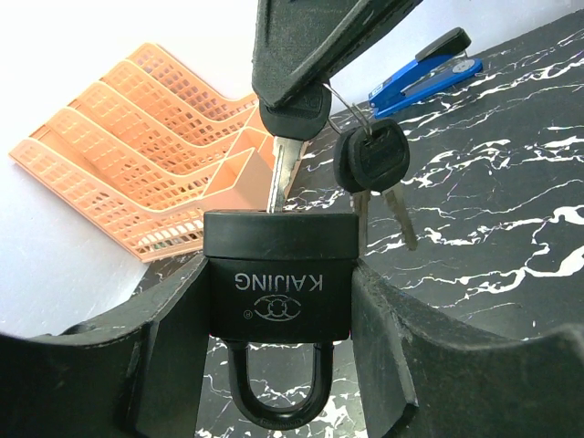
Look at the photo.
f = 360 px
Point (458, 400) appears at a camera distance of 56 mm.
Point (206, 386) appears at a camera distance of 362 mm.
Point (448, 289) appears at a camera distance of 285 mm.
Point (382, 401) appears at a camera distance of 93 mm.
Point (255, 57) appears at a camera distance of 126 mm.
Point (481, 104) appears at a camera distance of 422 mm.
